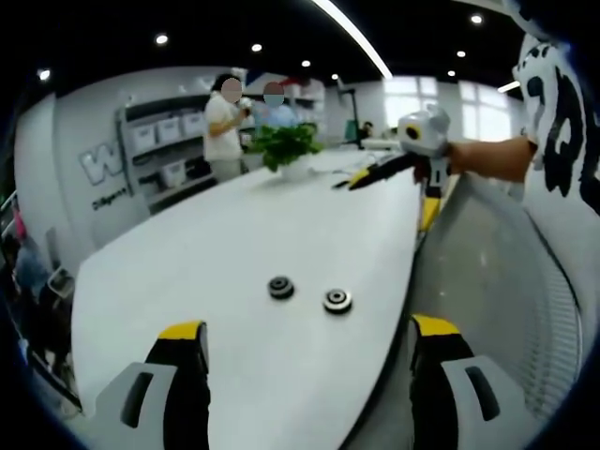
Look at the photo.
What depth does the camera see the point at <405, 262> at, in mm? 349 millimetres.
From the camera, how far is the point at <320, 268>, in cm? 37 centimetres.
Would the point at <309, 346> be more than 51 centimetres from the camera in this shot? No.
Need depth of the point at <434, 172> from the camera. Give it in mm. 244 millimetres.
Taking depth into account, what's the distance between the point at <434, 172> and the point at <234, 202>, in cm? 76 centimetres.
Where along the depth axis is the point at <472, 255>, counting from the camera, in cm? 21 centimetres.
